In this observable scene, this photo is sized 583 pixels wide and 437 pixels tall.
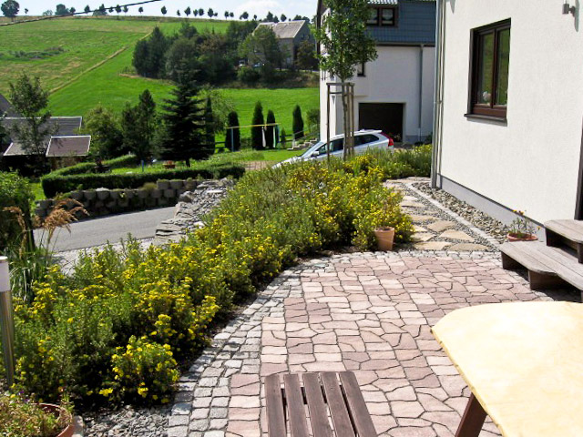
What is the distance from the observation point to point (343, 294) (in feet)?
19.3

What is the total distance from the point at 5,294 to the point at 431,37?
27.3m

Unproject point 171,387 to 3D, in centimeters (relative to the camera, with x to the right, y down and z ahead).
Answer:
(-83, 118, 408)

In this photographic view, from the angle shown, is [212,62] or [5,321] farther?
[212,62]

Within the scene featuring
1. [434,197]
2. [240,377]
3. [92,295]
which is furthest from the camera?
[434,197]

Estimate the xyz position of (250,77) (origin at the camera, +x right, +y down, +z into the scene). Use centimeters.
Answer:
(-549, -1864, 7769)

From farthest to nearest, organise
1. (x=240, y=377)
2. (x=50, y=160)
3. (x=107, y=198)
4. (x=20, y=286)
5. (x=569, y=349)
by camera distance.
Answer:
(x=50, y=160) → (x=107, y=198) → (x=20, y=286) → (x=240, y=377) → (x=569, y=349)

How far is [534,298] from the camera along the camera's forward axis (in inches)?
222

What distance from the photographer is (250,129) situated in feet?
177

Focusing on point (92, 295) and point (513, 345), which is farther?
point (92, 295)

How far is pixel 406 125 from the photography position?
2945cm

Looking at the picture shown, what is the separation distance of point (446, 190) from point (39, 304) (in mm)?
8303

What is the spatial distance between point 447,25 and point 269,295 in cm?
736

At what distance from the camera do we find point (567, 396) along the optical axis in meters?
1.79

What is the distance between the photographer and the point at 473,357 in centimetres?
212

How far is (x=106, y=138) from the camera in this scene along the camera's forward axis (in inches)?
1881

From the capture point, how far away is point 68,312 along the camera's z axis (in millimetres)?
4363

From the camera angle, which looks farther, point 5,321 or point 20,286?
point 20,286

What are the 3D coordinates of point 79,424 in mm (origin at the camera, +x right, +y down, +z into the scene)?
(-1311, 1277, 3629)

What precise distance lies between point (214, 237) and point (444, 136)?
19.3 feet

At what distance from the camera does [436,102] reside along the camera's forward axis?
11461 mm

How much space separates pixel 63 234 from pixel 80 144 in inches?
1270

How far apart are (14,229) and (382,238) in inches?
216
